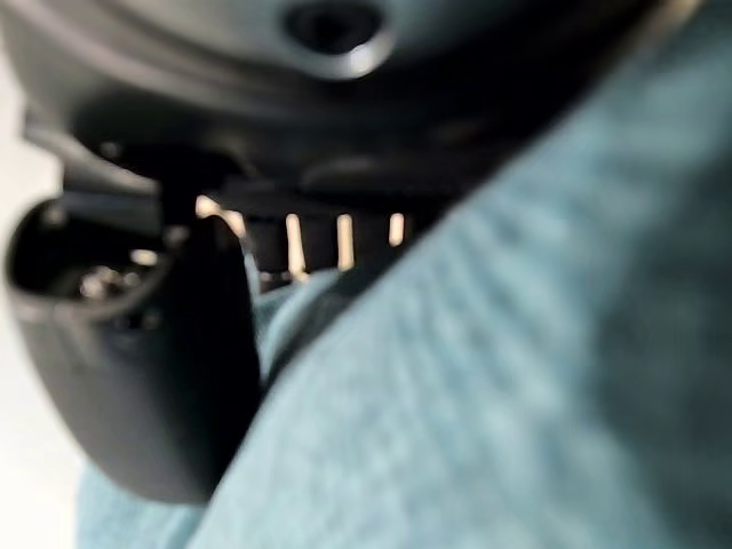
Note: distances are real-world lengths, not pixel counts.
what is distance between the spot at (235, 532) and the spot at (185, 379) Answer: 3.2 centimetres
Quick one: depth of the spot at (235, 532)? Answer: 6.9 centimetres
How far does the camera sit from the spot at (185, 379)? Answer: 6.8 centimetres
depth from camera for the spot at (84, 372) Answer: 6.5 centimetres
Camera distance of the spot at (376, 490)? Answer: 5.1 centimetres
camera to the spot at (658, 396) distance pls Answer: 5.2 centimetres
